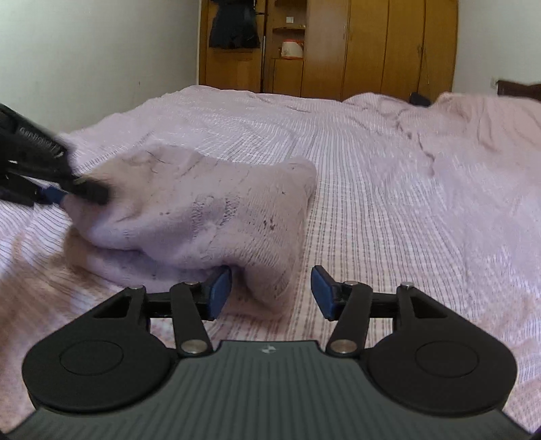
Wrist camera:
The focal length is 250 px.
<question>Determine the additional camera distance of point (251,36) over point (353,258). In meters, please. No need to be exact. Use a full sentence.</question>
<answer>Point (251,36) sits deeper in the scene than point (353,258), by 2.4 m.</answer>
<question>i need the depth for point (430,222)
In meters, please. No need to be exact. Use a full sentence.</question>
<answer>The range from the camera to point (430,222) is 0.3 m.</answer>
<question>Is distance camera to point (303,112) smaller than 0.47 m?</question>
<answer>no</answer>
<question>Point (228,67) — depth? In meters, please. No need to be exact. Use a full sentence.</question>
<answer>The range from the camera to point (228,67) is 2.9 m.</answer>
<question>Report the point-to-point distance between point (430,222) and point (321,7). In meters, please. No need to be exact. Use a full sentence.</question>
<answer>The distance from point (430,222) to point (321,7) is 2.9 m.</answer>
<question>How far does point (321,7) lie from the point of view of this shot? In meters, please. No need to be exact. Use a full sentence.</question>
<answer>Along the camera's viewing axis, point (321,7) is 2.0 m out.</answer>
